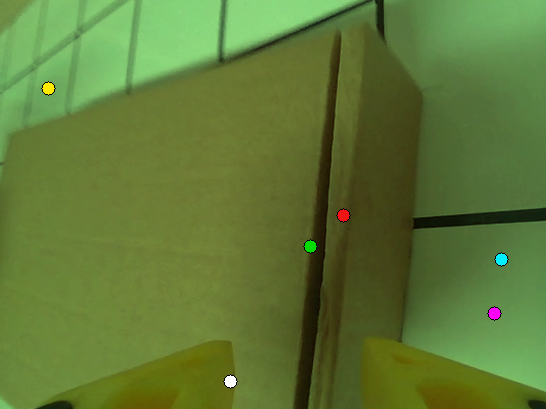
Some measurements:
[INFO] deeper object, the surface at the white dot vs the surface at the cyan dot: The surface at the cyan dot.
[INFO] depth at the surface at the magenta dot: 12.3 centimetres.
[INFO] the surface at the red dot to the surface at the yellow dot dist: 40.2 centimetres.
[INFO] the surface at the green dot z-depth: 11.2 centimetres.
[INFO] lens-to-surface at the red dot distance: 11.0 centimetres.
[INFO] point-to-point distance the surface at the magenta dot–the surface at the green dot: 6.4 centimetres.
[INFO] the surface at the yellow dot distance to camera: 40.9 centimetres.
